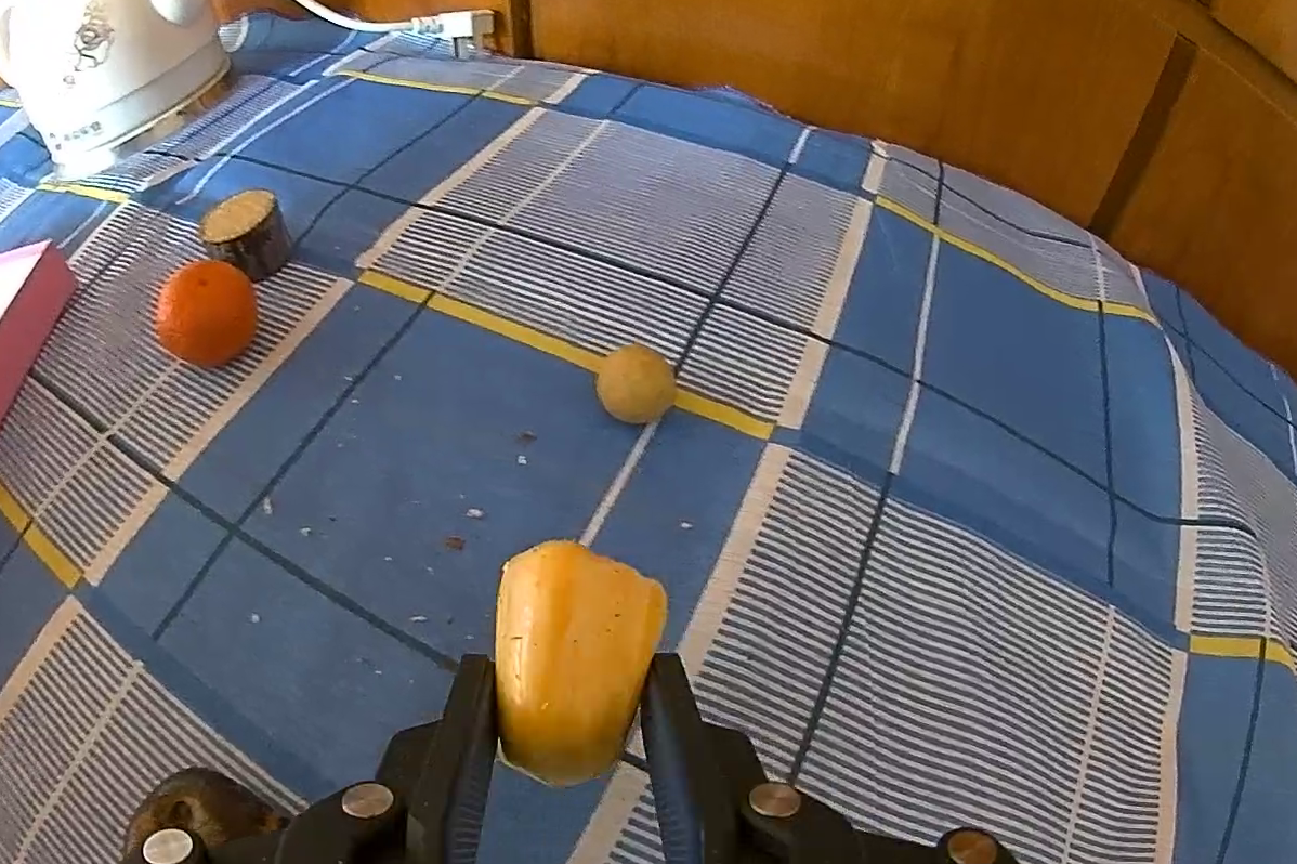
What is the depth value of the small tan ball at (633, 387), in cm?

It's roughly 19.6 centimetres from the lens.

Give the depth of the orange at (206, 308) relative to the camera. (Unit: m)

Depth: 0.198 metres.

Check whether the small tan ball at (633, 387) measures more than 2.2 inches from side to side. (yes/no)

no

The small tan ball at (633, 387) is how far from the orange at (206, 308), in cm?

Somewhere around 14.8 centimetres.

